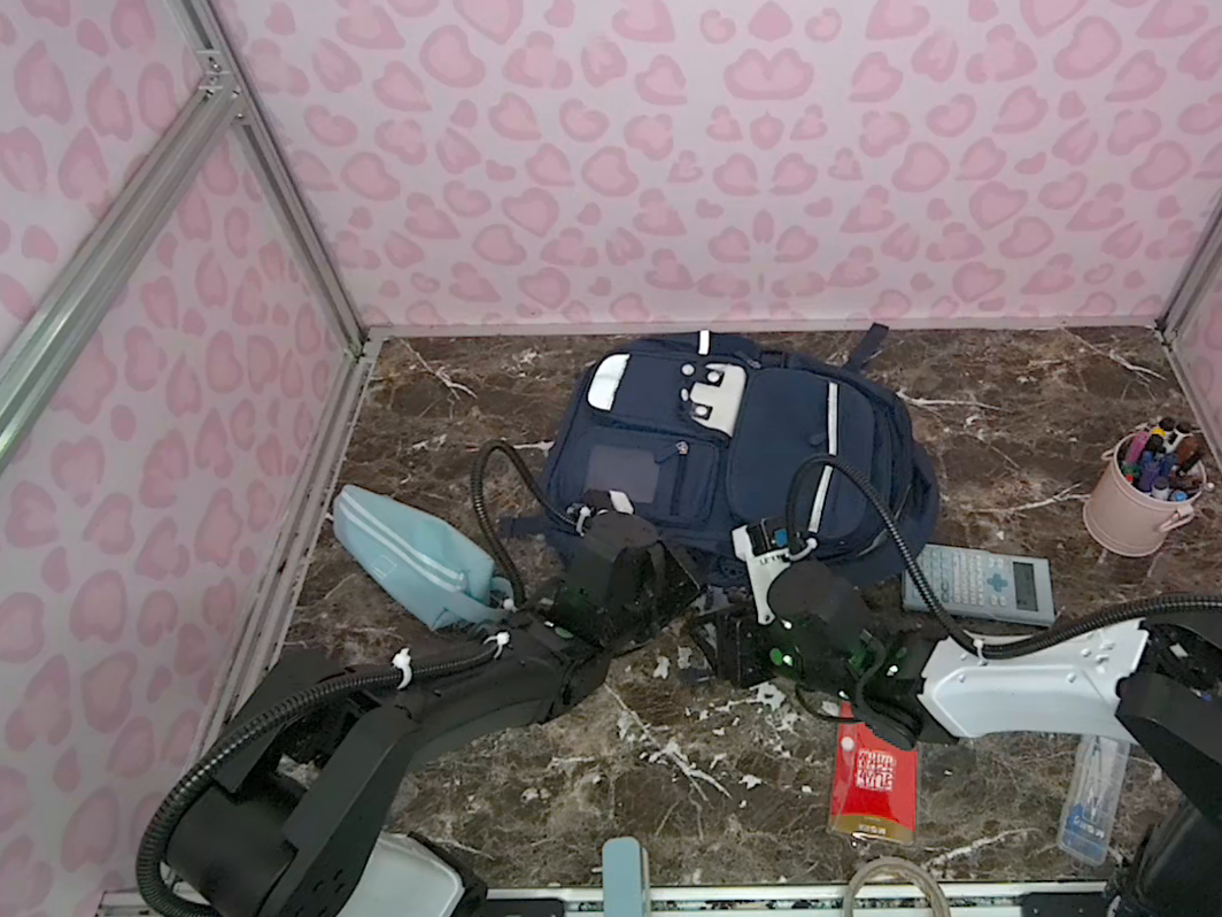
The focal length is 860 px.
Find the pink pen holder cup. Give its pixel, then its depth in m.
(1145, 485), 0.915 m
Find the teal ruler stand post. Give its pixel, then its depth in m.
(626, 865), 0.740 m
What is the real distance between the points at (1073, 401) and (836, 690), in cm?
62.1
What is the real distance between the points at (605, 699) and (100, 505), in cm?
50.9
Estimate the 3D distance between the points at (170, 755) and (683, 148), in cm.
86.5
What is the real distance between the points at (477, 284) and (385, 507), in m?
0.37
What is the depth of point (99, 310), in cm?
73.1
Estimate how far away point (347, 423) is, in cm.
115.6
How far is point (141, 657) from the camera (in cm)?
83.7
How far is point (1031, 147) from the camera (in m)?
1.06
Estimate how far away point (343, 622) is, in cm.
95.4
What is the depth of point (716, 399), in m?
1.05
